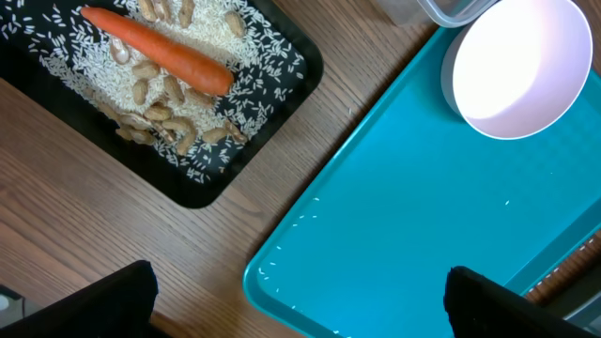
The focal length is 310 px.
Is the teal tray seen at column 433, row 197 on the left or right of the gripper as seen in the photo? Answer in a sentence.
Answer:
In the photo, the teal tray seen at column 433, row 197 is found to the right of the gripper.
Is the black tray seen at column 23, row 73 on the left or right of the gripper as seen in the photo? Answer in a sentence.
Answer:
In the photo, the black tray seen at column 23, row 73 is found to the left of the gripper.
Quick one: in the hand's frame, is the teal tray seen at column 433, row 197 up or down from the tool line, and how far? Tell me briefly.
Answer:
It's 4.1 inches down.
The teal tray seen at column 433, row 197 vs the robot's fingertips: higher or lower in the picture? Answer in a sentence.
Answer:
In the picture, the teal tray seen at column 433, row 197 appears higher than the robot's fingertips.
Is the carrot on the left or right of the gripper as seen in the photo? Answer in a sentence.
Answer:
In the photo, the carrot is found to the left of the gripper.
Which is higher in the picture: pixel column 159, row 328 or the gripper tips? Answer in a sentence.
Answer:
In the picture, the gripper tips appear higher than pixel column 159, row 328.
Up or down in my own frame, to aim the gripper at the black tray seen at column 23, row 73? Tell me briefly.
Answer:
Shift up.
